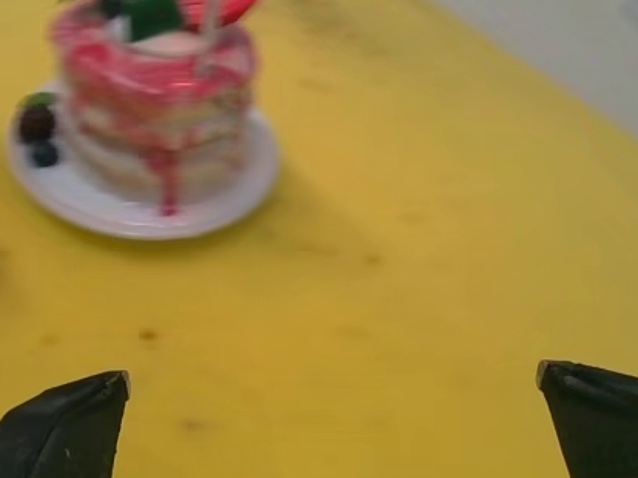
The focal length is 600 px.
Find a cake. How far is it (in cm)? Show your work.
Location: (151, 100)
Opposite edges: (59, 67), (251, 99)
Size in pixels = √((251 - 59)² + (99 - 67)²) = 195 px
Real size ≈ 7.4 cm
Depth = focal length × real size / size in pixels = 600 × 7.4 / 195 = 22.8 cm
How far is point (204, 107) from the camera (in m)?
0.226
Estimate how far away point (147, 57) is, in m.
0.219
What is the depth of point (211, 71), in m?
0.225
